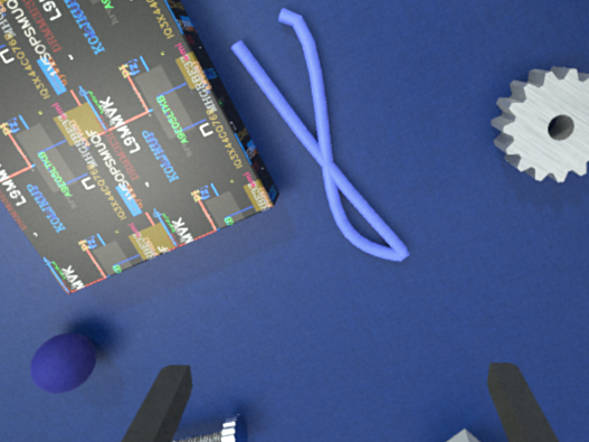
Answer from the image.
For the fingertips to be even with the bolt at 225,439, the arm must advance 4.8 inches.
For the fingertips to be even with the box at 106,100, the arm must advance 5.1 inches.
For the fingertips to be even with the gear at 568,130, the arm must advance 5.2 inches.
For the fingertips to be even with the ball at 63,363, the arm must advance 4.7 inches.
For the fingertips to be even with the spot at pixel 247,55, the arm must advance 5.7 inches.
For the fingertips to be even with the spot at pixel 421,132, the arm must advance 5.8 inches.
